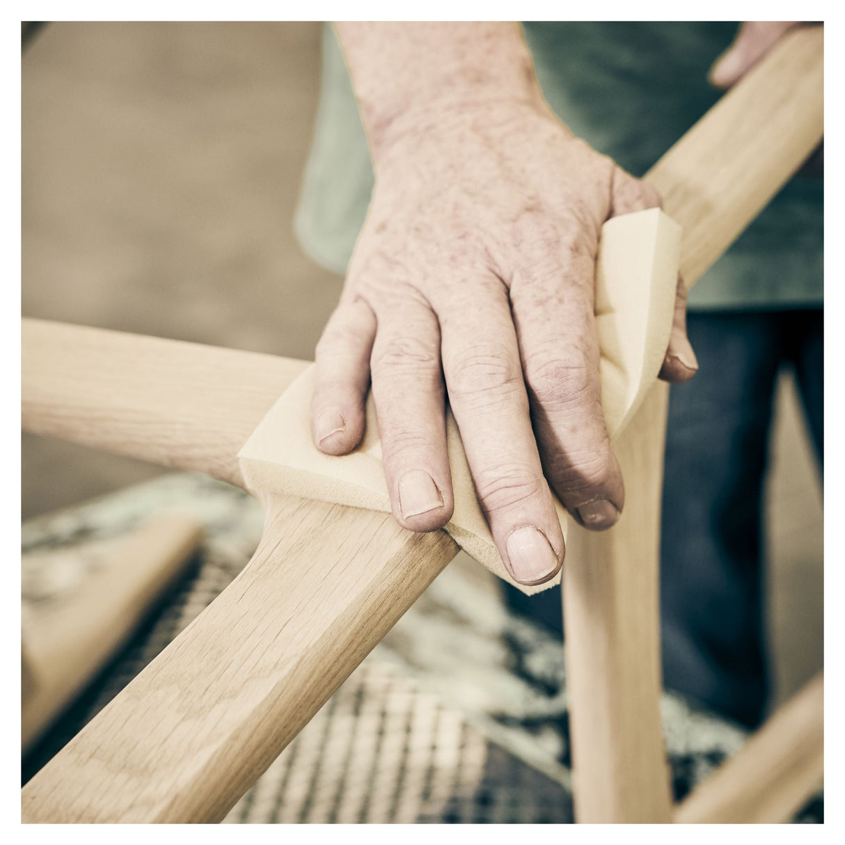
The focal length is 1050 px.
Give me the depth of the sanding sponge. Reply in plain English. About 30.5 centimetres.
Quick one: depth of pixel (530, 530)? Reply in plain English. That's 27.9 centimetres.
Which is closest to the camera between pixel (715, 177) and pixel (276, 616)? Reply in plain English. Closer: pixel (276, 616)
I want to know how far pixel (293, 490) is from the camera. Reply in plain English. About 29.3 centimetres.
Please determine how far apart the sanding sponge at (624, 391) and pixel (293, 490) are. Reply in plain English. Roughly 9.9 centimetres in a straight line.
Judging from the image, how far is pixel (276, 616) from pixel (530, 530)? Reply in plain English. Roughly 7.0 centimetres.
